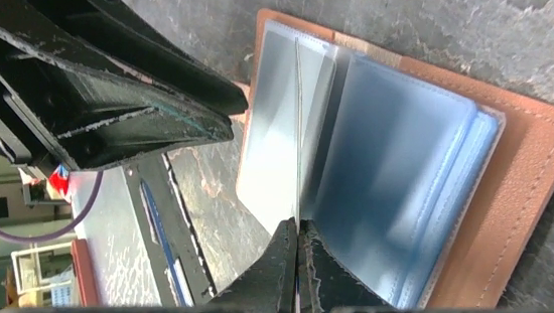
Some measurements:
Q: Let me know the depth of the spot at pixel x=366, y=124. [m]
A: Roughly 0.156 m
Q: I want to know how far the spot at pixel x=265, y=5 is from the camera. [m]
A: Roughly 0.227 m
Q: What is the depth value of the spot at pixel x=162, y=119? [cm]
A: Roughly 20.1 cm
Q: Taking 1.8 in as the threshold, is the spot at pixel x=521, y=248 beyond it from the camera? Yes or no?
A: Yes
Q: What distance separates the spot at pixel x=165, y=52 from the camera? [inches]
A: Roughly 8.3 in
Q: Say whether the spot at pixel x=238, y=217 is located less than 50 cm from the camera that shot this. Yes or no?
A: Yes
